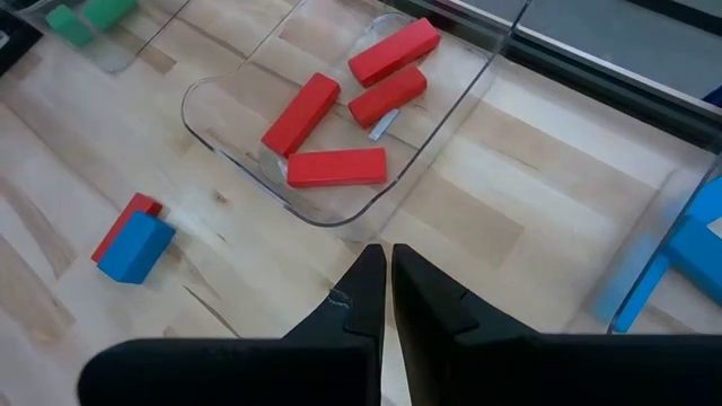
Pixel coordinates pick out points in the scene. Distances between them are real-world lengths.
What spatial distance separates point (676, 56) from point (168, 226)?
161.1cm

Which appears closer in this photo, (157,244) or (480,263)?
(480,263)

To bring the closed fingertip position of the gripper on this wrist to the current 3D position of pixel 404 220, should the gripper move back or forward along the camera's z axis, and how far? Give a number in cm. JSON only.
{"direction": "forward", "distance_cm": 21.6}

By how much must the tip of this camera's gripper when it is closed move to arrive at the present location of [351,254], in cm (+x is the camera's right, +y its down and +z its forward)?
(-1.8, 2.9, 21.5)

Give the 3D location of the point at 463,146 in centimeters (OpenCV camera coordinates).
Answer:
(9.6, -5.0, 33.8)

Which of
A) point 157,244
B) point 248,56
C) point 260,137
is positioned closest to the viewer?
point 157,244

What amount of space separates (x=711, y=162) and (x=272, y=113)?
0.393 m

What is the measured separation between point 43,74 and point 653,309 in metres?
0.686

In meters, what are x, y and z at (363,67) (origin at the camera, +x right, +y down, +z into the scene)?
(0.004, -0.131, 0.360)

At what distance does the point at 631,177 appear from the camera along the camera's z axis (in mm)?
306

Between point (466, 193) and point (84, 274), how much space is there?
0.377 metres

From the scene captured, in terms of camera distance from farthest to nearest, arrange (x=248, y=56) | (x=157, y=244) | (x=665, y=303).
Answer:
(x=248, y=56) > (x=157, y=244) > (x=665, y=303)

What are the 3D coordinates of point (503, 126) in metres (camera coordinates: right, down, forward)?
(0.133, -0.068, 0.338)

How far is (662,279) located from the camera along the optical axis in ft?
0.909

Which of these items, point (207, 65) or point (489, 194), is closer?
point (489, 194)

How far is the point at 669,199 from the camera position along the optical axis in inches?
11.62

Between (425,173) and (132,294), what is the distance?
29.8 cm

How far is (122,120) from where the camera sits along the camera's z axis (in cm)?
41.2

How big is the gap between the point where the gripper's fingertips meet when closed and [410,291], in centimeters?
2.6

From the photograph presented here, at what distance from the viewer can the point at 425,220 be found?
1.059 ft

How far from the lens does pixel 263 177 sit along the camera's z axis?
361mm

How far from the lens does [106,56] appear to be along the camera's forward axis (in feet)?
1.465

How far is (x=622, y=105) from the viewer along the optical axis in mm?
322

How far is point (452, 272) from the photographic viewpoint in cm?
30.6

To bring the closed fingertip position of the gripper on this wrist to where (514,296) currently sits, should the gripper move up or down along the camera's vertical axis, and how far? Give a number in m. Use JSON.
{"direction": "down", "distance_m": 0.058}

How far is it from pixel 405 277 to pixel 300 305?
0.249 metres

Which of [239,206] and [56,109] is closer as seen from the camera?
[239,206]
